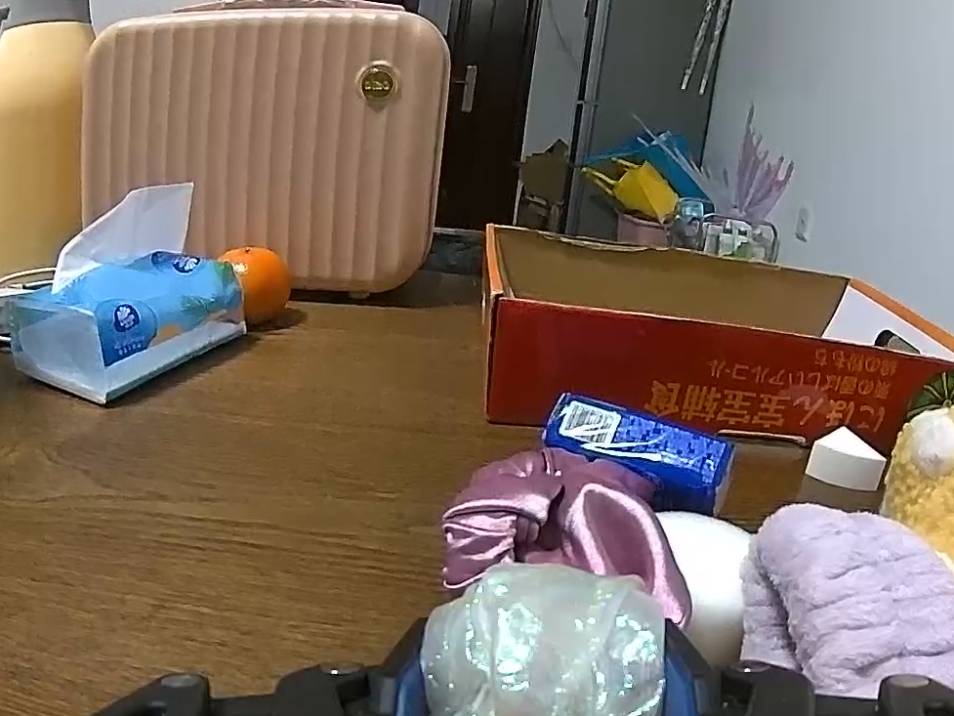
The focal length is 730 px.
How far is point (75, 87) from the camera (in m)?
0.475
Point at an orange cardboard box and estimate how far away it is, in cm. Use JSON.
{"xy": [711, 344], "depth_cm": 38.3}
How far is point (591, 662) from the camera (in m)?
0.125
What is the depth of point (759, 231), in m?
2.012
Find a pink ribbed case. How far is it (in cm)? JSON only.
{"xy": [256, 98], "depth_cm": 47.6}
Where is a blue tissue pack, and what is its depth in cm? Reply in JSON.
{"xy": [684, 463], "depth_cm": 28.1}
